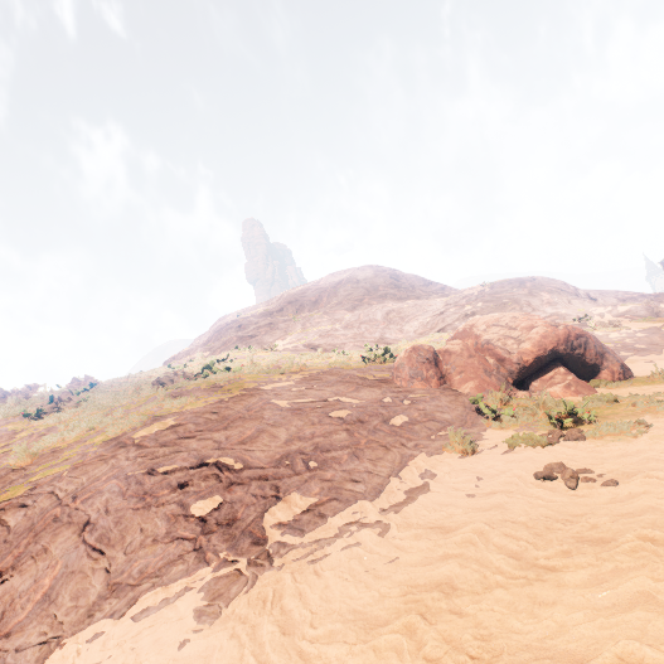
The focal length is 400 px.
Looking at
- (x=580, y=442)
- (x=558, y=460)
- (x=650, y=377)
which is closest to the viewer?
(x=558, y=460)

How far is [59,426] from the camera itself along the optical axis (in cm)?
878

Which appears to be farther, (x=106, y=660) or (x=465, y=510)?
(x=465, y=510)

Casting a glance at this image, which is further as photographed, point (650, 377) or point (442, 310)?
point (442, 310)

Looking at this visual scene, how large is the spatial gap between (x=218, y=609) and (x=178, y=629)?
35 centimetres

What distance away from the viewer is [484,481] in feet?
16.3

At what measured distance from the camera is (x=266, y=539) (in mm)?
4545

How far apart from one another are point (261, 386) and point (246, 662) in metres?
7.01

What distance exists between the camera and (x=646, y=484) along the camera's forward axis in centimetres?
385

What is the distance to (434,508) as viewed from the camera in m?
4.56

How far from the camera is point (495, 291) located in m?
32.1

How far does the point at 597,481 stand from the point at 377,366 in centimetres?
826

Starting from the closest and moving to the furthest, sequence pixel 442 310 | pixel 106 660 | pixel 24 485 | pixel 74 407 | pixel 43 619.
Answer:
pixel 106 660 → pixel 43 619 → pixel 24 485 → pixel 74 407 → pixel 442 310

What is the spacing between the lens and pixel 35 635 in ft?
13.1

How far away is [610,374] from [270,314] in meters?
36.8

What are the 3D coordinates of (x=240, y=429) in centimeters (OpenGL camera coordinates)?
(-161, -174, -715)

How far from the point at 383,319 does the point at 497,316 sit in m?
21.5

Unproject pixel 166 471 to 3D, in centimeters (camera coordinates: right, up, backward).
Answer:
(-239, -206, -593)

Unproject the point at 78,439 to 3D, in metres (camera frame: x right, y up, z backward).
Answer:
(-4.73, -2.04, -7.79)

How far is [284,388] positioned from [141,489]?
4.07 m

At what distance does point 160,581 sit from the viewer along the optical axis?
167 inches

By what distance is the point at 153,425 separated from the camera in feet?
24.7

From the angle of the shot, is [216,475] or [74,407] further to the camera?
[74,407]
